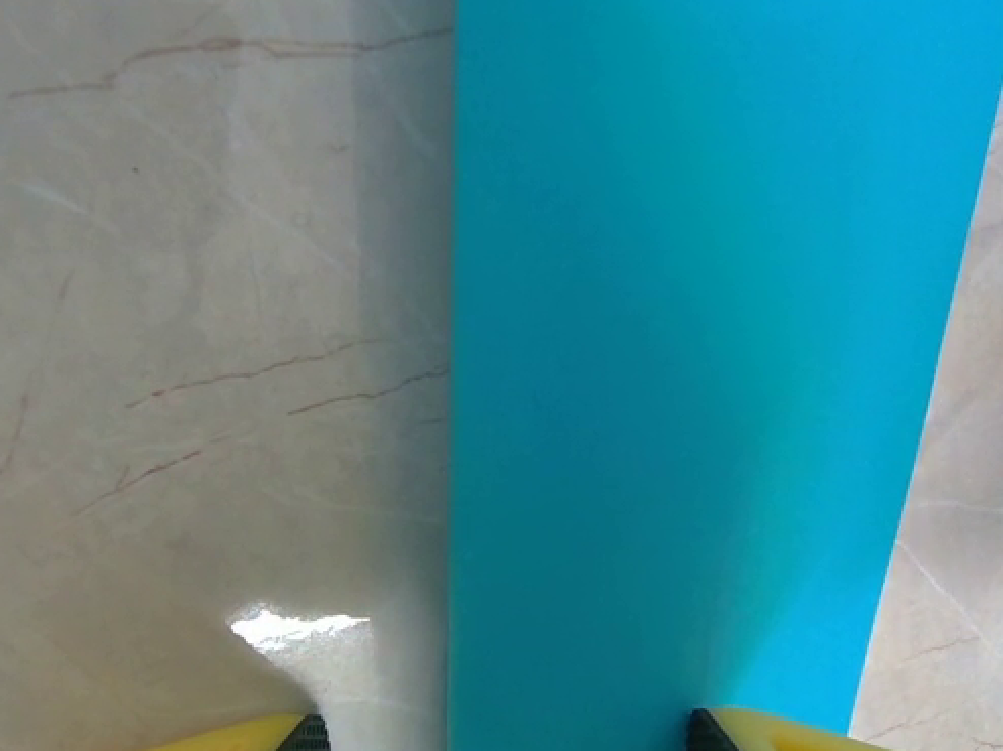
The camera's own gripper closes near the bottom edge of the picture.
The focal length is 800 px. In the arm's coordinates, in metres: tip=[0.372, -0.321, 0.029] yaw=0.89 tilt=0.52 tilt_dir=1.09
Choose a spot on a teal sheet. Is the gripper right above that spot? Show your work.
Teal sheet: at (721, 155)
Going straight down, the gripper lands at: (476, 716)
Error right in the image ≈ 0.031 m
Error up in the image ≈ 0.065 m
Image right, in the arm's axes = (cos(yaw), sin(yaw)) = (cos(0.89), sin(0.89)) = (0.629, 0.777)
Image up, in the arm's axes = (-sin(yaw), cos(yaw)) = (-0.777, 0.629)
Move = error right × image right + error up × image up = 0.031 × (0.629, 0.777) + 0.065 × (-0.777, 0.629) = (-0.031, 0.065) m
Goal = tip + move = (0.372, -0.321) + (-0.031, 0.065) = (0.341, -0.256) m
Length of the move = √((-0.031)² + 0.065²) = 0.072 m
Lined up (within 0.02 m)? 0.072 ≥ 0.02, so no
